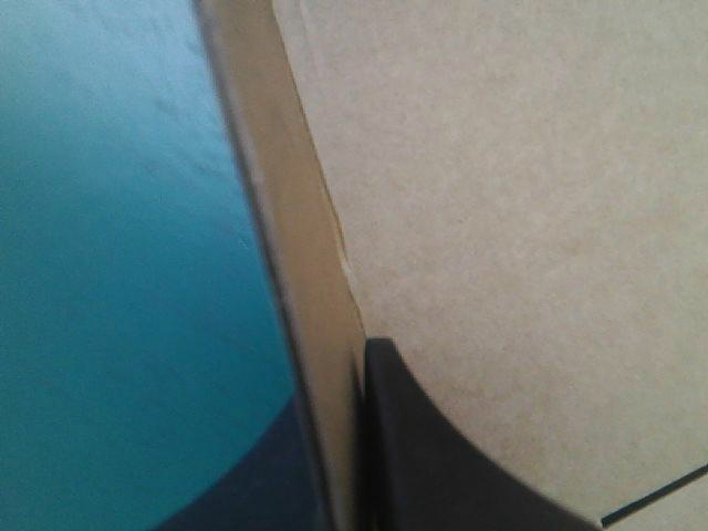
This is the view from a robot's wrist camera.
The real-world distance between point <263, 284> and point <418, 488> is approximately 18.4 cm.
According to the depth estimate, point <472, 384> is 23.1 cm from the camera.
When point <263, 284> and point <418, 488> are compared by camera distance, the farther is point <263, 284>.
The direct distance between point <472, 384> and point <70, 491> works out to 20.3 cm.
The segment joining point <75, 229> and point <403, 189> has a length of 15.3 cm.
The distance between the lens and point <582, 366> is 22.3 cm.
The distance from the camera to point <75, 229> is 25.6 cm.
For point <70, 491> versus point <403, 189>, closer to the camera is point <403, 189>.
